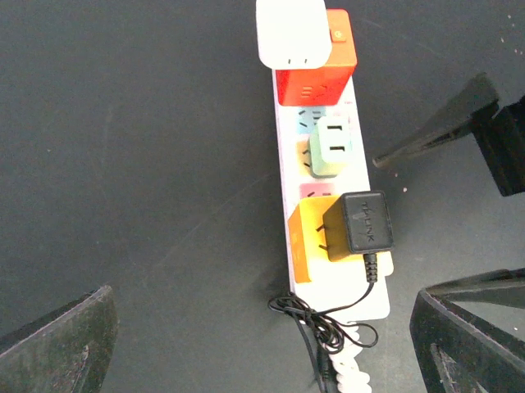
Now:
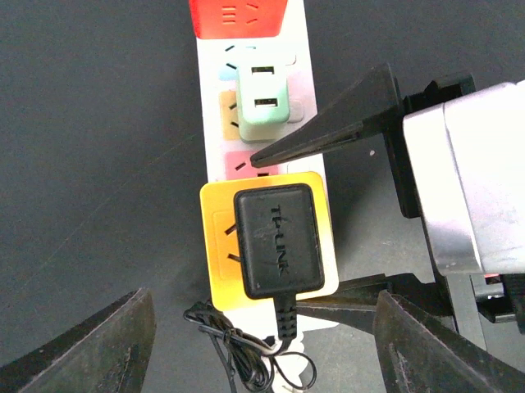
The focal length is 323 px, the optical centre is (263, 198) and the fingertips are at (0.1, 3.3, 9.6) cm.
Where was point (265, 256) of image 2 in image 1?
[360, 230]
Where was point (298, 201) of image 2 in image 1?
[377, 199]
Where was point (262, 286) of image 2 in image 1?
[359, 246]
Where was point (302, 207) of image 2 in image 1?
[380, 203]
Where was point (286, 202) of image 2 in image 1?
[371, 200]
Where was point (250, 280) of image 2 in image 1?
[352, 242]
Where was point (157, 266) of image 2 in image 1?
[242, 270]
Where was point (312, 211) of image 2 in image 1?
[385, 206]
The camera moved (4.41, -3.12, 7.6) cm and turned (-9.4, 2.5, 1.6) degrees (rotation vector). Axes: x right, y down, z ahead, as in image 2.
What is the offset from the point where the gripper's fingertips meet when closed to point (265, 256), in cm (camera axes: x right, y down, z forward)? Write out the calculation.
Same point in image 1: (360, 230)
Lens distortion: small
With the camera's turn undone = (360, 230) rotated by (9.4, -2.5, -1.6) degrees = (345, 174)
Shift in y = 174 − 256 = -82 px
Pixels from centre = 174 − 198 = -24 px
Depth = (focal length × move down − pixels from centre × move ahead) / shift = (323 × (-3.12) − (-24) × 7.6) / (-82) = (-1007.76 − (-182.4)) / (-82) = -825.36 / (-82) = 10.1 cm
Right of the camera = (x − centre x) × depth / focal length = (265 − 263) × 10.1 / 323 = 0.1 cm
Down from the camera = (y − centre y) × depth / focal length = (256 − 198) × 10.1 / 323 = 1.8 cm
Offset = (right, down, depth) − fingertips = (0.1, 1.8, 10.1) − (0.1, 3.3, 9.6) = (0.0, -1.5, 0.5) cm
Between the fingers? maybe
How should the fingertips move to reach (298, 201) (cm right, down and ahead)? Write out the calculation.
Same point in image 1: (377, 199)
Lens distortion: small
With the camera's turn undone = (377, 199) rotated by (9.4, -2.5, -1.6) degrees = (362, 143)
Shift in x = 362 − 298 = 64 px
Pixels from centre = 362 − 263 = 99 px
Depth = (focal length × move right − pixels from centre × move ahead) / shift = (323 × 4.41 − 99 × 7.6) / 64 = (1424.43 − 752.4) / 64 = 672.03 / 64 = 10.5 cm
Right of the camera = (x − centre x) × depth / focal length = (298 − 263) × 10.5 / 323 = 1.1 cm
Down from the camera = (y − centre y) × depth / focal length = (201 − 198) × 10.5 / 323 = 0.1 cm
Offset = (right, down, depth) − fingertips = (1.1, 0.1, 10.5) − (0.1, 3.3, 9.6) = (1.0, -3.2, 0.9) cm
Between the fingers? no
